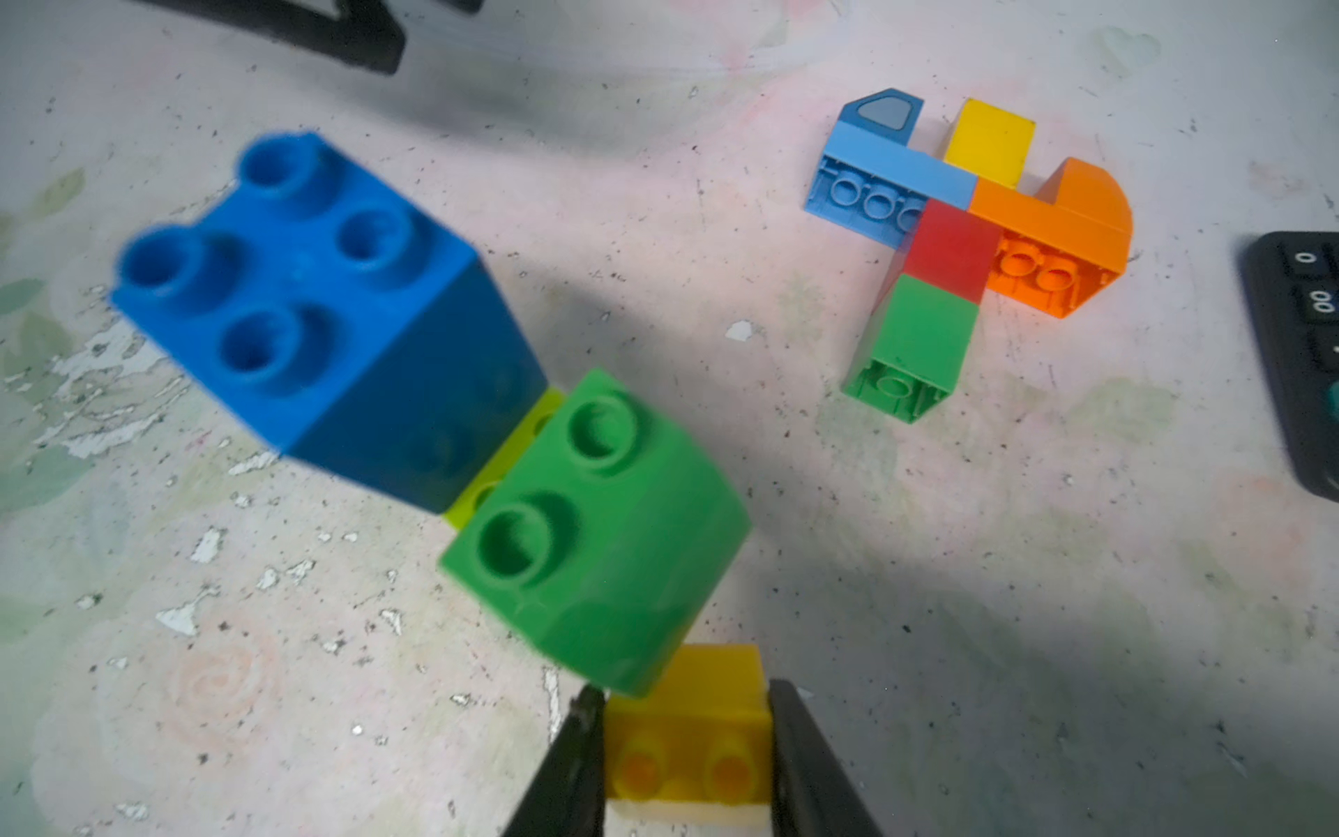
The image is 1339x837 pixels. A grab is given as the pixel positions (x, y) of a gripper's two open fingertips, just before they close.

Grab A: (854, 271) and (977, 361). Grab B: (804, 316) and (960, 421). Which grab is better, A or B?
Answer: A

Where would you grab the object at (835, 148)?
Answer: [[845, 257], [997, 349]]

